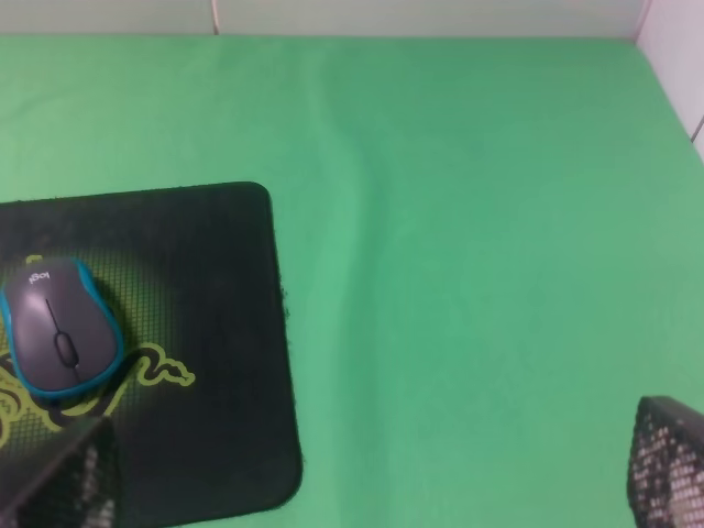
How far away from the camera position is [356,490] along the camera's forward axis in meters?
0.364

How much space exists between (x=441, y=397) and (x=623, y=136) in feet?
1.001

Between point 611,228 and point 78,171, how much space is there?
40.1 centimetres

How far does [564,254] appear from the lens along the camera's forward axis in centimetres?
47.9

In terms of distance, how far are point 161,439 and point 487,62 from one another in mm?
448

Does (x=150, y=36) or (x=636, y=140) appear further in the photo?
(x=150, y=36)

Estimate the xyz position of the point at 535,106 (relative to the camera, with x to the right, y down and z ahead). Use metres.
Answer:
(0.158, -0.140, 0.589)

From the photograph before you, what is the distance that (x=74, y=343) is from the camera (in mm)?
383

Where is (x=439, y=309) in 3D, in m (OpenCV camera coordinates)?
(0.056, 0.029, 0.443)

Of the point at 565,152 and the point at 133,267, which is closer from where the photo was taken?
the point at 133,267

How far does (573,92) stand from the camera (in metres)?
0.605

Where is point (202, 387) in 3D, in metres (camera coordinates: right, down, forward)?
(-0.090, 0.072, 0.398)

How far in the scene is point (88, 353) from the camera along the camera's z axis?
1.259 ft

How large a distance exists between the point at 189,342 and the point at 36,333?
0.085 m

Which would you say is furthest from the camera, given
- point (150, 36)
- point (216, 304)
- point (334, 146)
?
point (150, 36)

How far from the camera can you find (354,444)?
14.95 inches

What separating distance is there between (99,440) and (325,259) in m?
0.364

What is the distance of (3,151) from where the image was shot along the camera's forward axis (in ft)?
1.716

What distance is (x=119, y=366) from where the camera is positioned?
1.329ft

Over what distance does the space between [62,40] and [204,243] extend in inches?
11.57

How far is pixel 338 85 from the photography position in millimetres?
597

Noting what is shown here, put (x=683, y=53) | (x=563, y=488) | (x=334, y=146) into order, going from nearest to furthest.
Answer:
(x=563, y=488) → (x=334, y=146) → (x=683, y=53)

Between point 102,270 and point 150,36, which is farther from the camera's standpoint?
point 150,36
